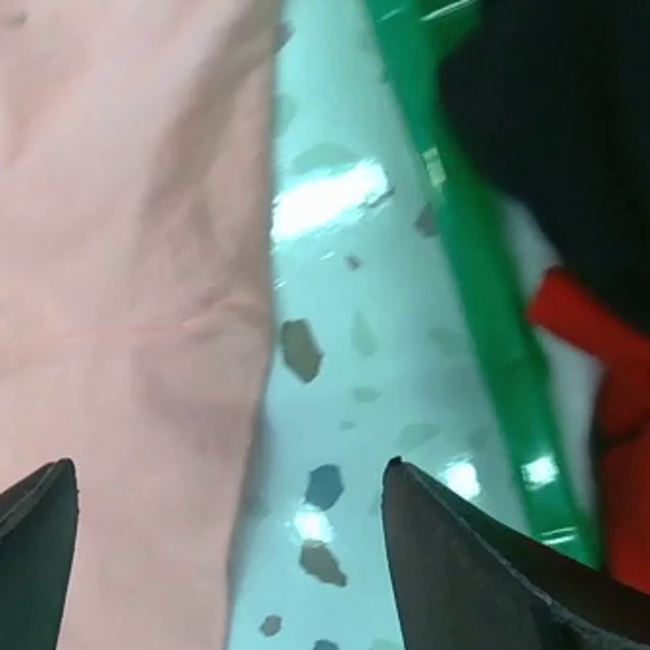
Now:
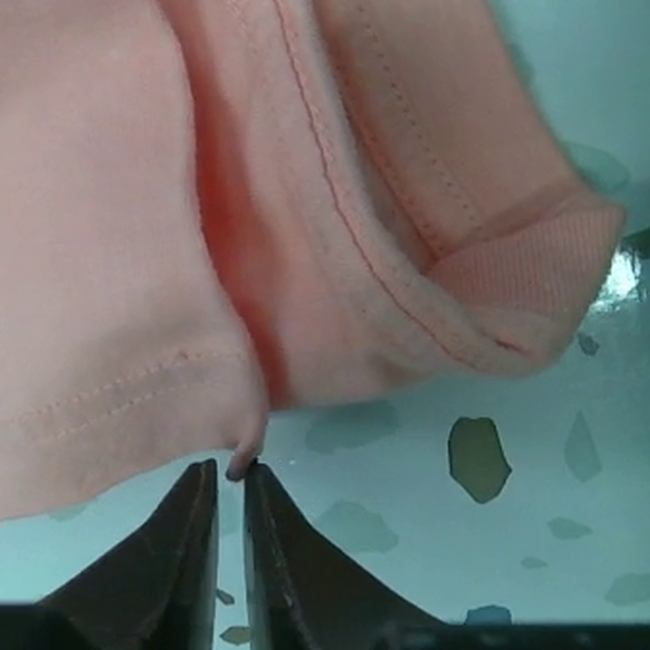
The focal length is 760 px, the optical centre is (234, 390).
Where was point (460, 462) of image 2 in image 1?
[290, 354]
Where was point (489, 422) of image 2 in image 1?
[303, 321]
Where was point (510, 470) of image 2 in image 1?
[322, 354]
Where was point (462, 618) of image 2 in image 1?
on the gripper
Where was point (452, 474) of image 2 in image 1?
[287, 364]
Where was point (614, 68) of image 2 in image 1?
[338, 103]
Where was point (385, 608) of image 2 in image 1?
on the gripper
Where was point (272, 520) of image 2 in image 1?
on the gripper
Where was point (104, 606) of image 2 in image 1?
on the gripper
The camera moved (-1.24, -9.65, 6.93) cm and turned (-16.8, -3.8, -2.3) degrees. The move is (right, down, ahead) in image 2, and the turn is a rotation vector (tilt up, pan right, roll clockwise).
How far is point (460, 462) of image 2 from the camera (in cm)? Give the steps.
In image 1: (290, 354)
Lens distortion: small
Without the rotation = (290, 354) rotated by (16.8, 3.8, 2.3) degrees = (352, 123)
Parallax in y = 123 − 462 = -339 px
Pixels from centre = 123 − 390 = -267 px
Depth = (focal length × move down − pixels from centre × move ahead) / parallax = (760 × (-9.65) − (-267) × 6.93) / (-339) = (-7334 − (-1850.31)) / (-339) = -5483.69 / (-339) = 16.2 cm
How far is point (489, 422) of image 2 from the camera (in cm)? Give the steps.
In image 1: (303, 321)
Lens distortion: small
Without the rotation = (303, 321) rotated by (16.8, 3.8, 2.3) degrees = (369, 86)
Parallax in y = 86 − 422 = -336 px
Pixels from centre = 86 − 390 = -304 px
Depth = (focal length × move down − pixels from centre × move ahead) / parallax = (760 × (-9.65) − (-304) × 6.93) / (-336) = (-7334 − (-2106.72)) / (-336) = -5227.28 / (-336) = 15.6 cm
